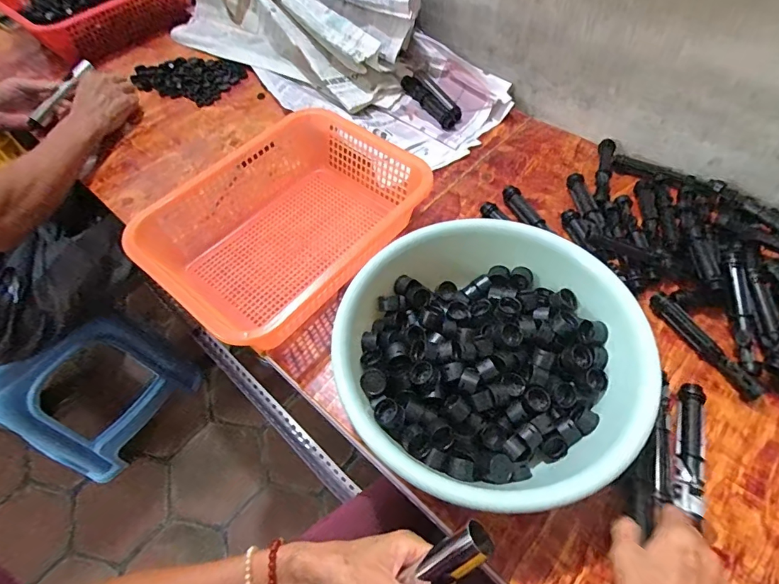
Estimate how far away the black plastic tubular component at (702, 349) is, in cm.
49.9
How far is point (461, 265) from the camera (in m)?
0.421
